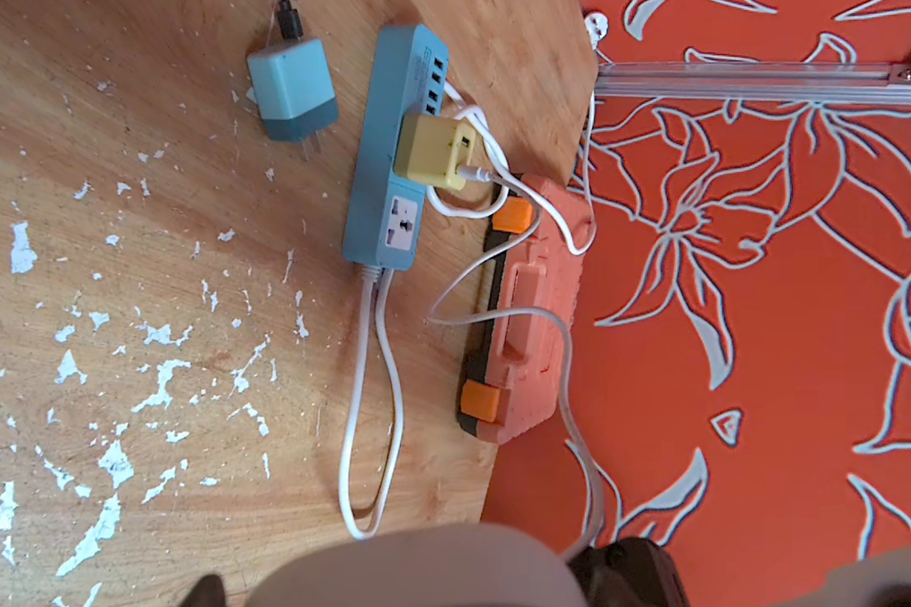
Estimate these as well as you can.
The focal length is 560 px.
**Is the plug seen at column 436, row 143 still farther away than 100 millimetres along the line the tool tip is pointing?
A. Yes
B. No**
A

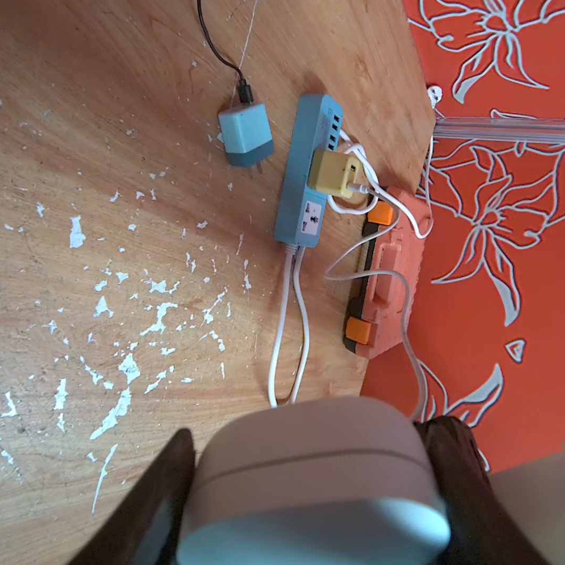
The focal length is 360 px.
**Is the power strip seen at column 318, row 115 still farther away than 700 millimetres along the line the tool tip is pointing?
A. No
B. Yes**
A

